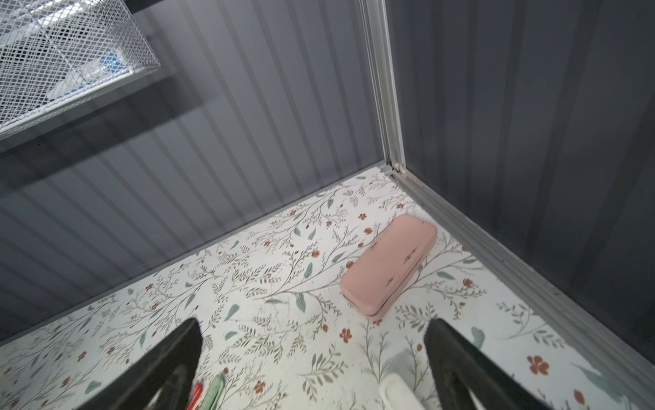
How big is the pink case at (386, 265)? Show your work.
Physical size ≈ 16.3 cm
Endpoints: (354, 306), (424, 221)
Apparent size = √((424 - 354)² + (306 - 221)²) = 110 px
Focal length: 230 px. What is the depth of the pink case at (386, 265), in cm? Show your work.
Depth = focal length · physical size / apparent size = 230 · 16.3 / 110 = 34.1 cm
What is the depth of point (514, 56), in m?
0.239
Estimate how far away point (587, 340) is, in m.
0.237
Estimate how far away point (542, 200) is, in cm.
27.2
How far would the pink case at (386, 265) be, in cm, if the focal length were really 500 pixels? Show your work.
Depth = focal length · physical size / apparent size = 500 · 16.3 / 110 = 74.1 cm
